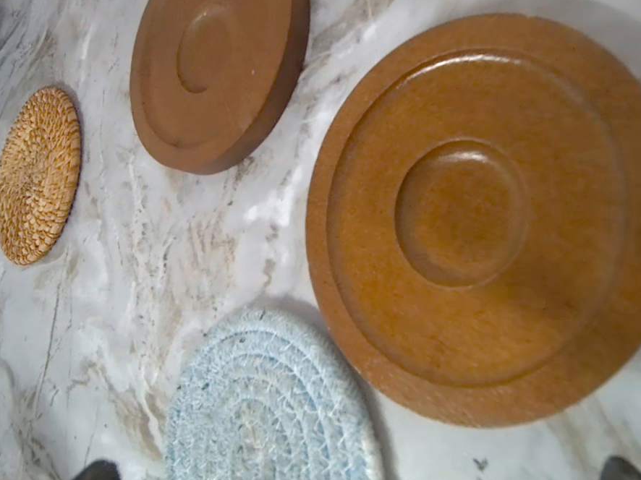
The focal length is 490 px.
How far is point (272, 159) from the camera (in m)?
0.199
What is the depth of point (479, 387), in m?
0.129
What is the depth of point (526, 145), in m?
0.132
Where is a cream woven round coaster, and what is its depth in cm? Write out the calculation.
Position in the image: (38, 167)
Edge pixels: (12, 261), (62, 89)
Apparent span = sqrt((62 - 12)^2 + (261 - 89)^2) = 179 px
True span: about 10.7 cm
Depth = focal length * true span / apparent span = 490 * 10.7 / 179 = 29.3 cm
